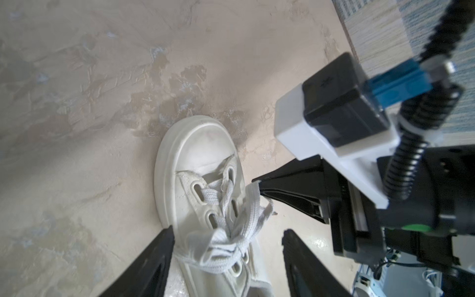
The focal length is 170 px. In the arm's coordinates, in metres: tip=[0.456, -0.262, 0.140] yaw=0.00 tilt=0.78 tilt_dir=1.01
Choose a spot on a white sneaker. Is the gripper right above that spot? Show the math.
White sneaker: at (215, 214)
Where the gripper would land: (189, 213)
Error right in the picture: about 0.022 m
Error up in the picture: about -0.002 m
Picture right, in the arm's axes = (cos(yaw), sin(yaw)) = (cos(0.00), sin(0.00)) = (1.000, 0.000)
Picture up, in the arm's axes = (-sin(yaw), cos(yaw)) = (0.000, 1.000)
Move = error right * picture right + error up * picture up = 0.022 * (1.000, 0.000) + (-0.002) * (0.000, 1.000) = (0.022, -0.002) m
Target = tip + move = (0.456, -0.262) + (0.022, -0.002) = (0.478, -0.264) m
Distance to move = sqrt(0.022^2 + (-0.002)^2) = 0.022 m
Lined up (within 0.02 m)? 0.022 >= 0.02, so no
